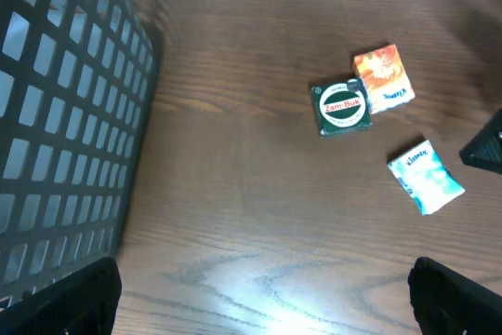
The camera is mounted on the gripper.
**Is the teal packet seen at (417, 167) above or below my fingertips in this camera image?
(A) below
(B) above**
B

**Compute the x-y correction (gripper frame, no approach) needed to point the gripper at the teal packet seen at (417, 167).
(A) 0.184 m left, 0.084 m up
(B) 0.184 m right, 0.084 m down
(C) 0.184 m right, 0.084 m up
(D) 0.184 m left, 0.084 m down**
B

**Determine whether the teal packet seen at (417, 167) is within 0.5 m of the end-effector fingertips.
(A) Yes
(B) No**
A

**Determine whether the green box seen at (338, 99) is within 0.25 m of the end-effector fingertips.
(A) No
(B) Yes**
A

